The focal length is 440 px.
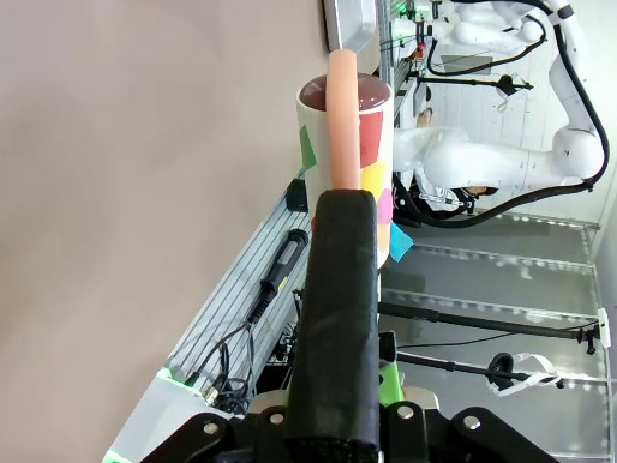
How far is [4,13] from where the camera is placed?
196mm

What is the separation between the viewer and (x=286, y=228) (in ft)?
3.362

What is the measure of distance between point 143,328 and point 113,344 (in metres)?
0.041

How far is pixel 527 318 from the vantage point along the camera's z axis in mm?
3282

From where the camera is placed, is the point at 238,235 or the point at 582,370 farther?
the point at 582,370

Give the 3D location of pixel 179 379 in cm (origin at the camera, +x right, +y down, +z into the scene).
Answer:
(-20.7, 23.8, 65.0)

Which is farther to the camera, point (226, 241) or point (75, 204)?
point (226, 241)

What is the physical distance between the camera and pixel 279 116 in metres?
0.587

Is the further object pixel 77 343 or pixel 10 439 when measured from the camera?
pixel 77 343

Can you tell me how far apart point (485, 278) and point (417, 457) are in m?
3.953

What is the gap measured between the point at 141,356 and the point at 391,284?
3.534 m

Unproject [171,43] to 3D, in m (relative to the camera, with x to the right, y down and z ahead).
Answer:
(-0.124, -0.169, 0.355)

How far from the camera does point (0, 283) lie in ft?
0.756

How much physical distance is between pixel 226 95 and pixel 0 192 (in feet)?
0.925

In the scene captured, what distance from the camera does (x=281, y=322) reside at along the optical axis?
106.5cm

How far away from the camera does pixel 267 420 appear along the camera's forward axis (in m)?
0.100

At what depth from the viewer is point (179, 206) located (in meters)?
0.410
